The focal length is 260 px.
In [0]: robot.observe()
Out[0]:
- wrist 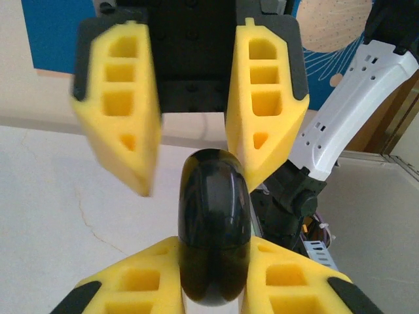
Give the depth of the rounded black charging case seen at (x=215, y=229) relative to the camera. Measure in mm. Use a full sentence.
The camera is separated from the rounded black charging case seen at (x=215, y=229) by 63 mm.
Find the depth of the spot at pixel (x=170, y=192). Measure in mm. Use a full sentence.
From the lens, the spot at pixel (x=170, y=192) is about 511 mm away.
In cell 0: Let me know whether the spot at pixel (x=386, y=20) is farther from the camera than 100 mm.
Yes
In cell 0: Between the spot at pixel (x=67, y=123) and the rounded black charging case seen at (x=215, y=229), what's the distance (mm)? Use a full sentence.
A straight line from the spot at pixel (x=67, y=123) to the rounded black charging case seen at (x=215, y=229) would be 714 mm long.
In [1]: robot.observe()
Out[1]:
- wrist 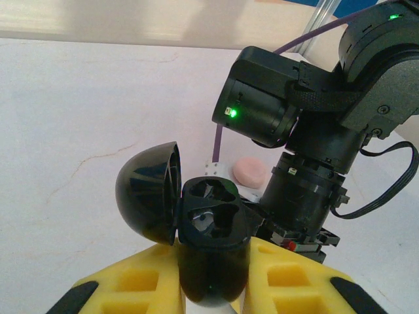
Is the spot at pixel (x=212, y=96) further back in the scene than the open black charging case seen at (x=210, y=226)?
Yes
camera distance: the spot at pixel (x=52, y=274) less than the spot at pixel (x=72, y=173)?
Yes
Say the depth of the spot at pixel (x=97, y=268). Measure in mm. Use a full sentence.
The range from the camera to the spot at pixel (x=97, y=268) is 233 mm.
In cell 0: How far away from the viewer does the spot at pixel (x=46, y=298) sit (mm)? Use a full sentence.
Along the camera's viewing axis, the spot at pixel (x=46, y=298) is 315 mm out.
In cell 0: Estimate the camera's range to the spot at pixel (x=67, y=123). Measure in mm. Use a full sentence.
The range from the camera to the spot at pixel (x=67, y=123) is 664 mm.
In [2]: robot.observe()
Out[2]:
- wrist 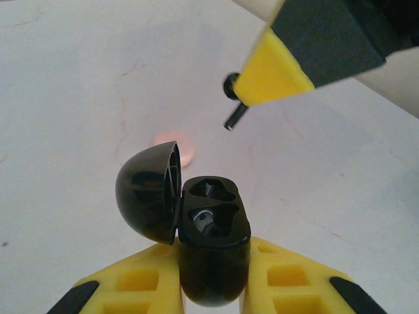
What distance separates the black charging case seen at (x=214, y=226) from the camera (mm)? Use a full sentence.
From the lens, the black charging case seen at (x=214, y=226) is about 76 mm away.
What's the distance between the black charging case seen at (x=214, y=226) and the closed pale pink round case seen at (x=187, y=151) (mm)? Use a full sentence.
Going straight from the black charging case seen at (x=214, y=226) to the closed pale pink round case seen at (x=187, y=151) covers 216 mm.
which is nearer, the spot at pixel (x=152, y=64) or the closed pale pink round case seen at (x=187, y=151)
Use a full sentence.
The spot at pixel (x=152, y=64) and the closed pale pink round case seen at (x=187, y=151) differ in depth, and the closer of them is the closed pale pink round case seen at (x=187, y=151).
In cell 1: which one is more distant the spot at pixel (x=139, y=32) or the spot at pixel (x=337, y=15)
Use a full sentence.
Of the two, the spot at pixel (x=139, y=32) and the spot at pixel (x=337, y=15), the farther is the spot at pixel (x=337, y=15).
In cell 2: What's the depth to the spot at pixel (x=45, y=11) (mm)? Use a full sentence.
The range from the camera to the spot at pixel (x=45, y=11) is 410 mm.
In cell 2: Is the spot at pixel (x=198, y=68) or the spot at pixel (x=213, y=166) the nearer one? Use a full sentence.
Between the spot at pixel (x=198, y=68) and the spot at pixel (x=213, y=166), the one that comes first in depth is the spot at pixel (x=213, y=166).
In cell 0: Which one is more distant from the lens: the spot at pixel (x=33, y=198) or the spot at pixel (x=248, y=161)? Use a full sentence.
Between the spot at pixel (x=33, y=198) and the spot at pixel (x=248, y=161), the greater distance from the camera belongs to the spot at pixel (x=33, y=198).
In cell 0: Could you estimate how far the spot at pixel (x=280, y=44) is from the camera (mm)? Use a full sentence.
The z-distance from the camera to the spot at pixel (x=280, y=44) is 100 mm.
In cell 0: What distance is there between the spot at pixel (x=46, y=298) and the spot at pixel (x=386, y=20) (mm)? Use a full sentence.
The distance of the spot at pixel (x=46, y=298) from the spot at pixel (x=386, y=20) is about 549 mm.
